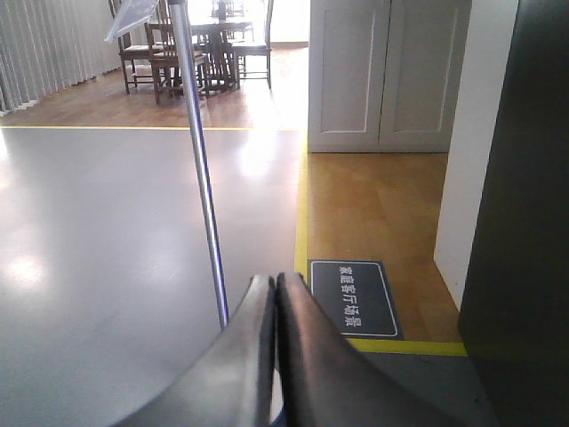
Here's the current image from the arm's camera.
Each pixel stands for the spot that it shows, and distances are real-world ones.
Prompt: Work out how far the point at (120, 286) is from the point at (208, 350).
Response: 172.2 cm or so.

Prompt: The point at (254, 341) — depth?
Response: It's about 8.2 cm away.

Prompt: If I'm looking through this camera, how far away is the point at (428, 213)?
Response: Looks like 215.2 cm.

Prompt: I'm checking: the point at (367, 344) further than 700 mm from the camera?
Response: Yep.

